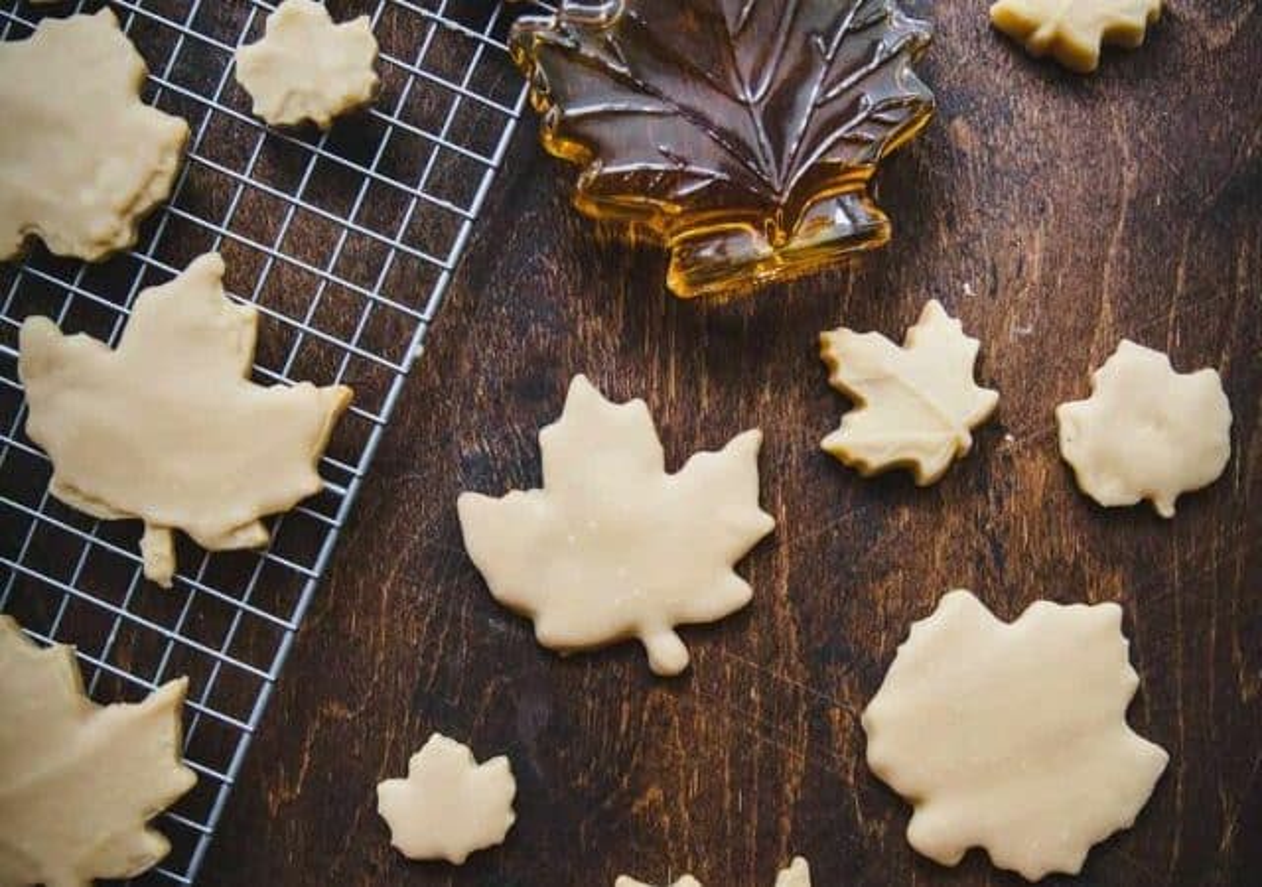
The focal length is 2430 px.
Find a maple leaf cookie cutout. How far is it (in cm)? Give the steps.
Position in the image: (176, 418)
Opposite edges: (18, 359), (322, 481)
Span in the image = sqrt((322 - 18)^2 + (481 - 359)^2) = 328 px
True span ≈ 7.8 cm
Depth = focal length * true span / span in the image = 2430 * 7.8 / 328 = 57.8 cm
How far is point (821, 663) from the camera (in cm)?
60.9
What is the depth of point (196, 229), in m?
0.600
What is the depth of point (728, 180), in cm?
59.3
